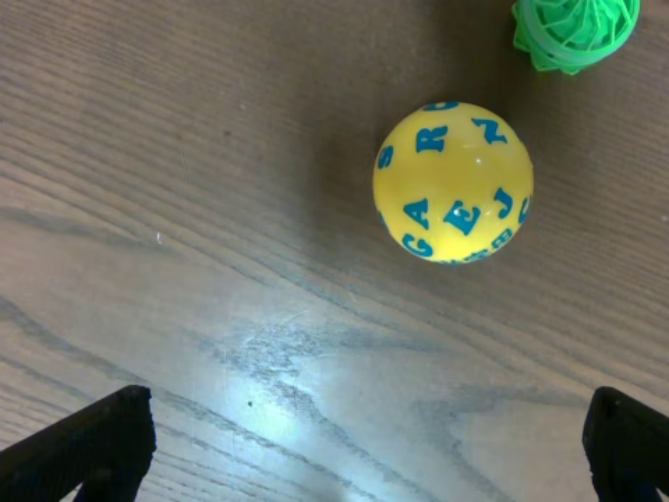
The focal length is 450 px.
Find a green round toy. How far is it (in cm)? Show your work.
Position in the image: (572, 32)
Edge pixels: (514, 36), (629, 36)
Span in the image = 629 - 514 = 115 px
Actual span ≈ 4.9 cm
Distance from the camera = focal length * actual span / span in the image = 450 * 4.9 / 115 = 19.2 cm
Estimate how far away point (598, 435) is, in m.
0.093
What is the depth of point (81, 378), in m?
0.229
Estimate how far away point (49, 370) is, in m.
0.229
